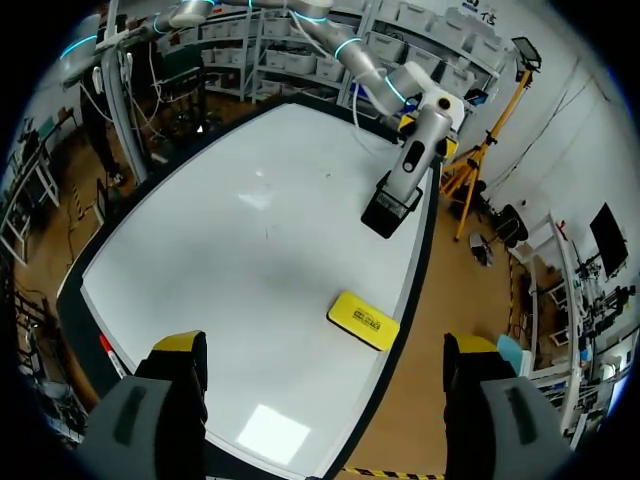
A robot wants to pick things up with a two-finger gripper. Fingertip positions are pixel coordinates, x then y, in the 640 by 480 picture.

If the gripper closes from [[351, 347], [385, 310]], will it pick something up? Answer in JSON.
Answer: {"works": true}

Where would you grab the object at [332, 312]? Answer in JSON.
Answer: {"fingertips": [[343, 342], [373, 303]]}

